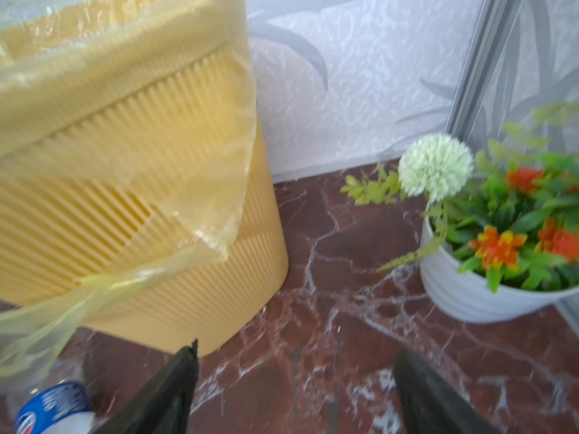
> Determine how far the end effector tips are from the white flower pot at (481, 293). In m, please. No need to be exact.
0.20 m, roughly.
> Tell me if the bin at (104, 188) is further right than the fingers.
no
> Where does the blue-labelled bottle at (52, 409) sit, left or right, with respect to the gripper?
The blue-labelled bottle at (52, 409)? left.
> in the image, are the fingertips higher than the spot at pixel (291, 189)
No.
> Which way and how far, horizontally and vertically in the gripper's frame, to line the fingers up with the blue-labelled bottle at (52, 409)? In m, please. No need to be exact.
Move the gripper 0.25 m left and 0.19 m down.
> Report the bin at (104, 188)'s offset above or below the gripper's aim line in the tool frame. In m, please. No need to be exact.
The TCP, moving up or down in the end effector's frame to center on the bin at (104, 188), needs to go 0.05 m up.
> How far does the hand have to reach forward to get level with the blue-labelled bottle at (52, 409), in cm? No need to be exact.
8 cm along the approach axis.
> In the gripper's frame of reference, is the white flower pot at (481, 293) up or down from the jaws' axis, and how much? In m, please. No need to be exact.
The up/down move of the end effector in its own frame that lines it up with the white flower pot at (481, 293) is 0.06 m down.
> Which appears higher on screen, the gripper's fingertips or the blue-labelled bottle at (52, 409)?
The gripper's fingertips are higher in the picture.
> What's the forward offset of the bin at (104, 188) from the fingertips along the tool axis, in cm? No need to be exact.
Estimated 5 cm.
